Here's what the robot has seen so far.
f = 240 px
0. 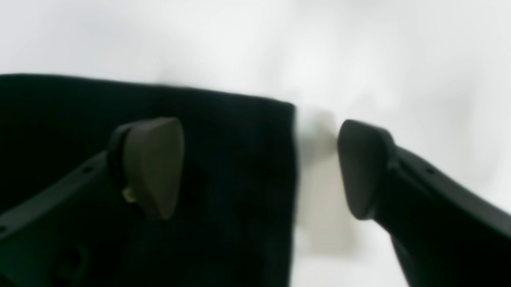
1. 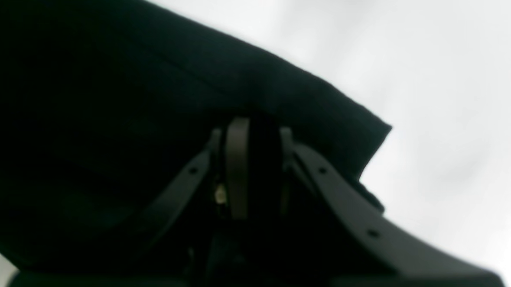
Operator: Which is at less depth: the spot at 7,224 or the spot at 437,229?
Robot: The spot at 7,224
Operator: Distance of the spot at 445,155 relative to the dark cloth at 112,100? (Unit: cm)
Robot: 19 cm
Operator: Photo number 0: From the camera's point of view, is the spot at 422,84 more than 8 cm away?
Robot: Yes
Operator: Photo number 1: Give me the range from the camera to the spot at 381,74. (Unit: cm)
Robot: 13 cm
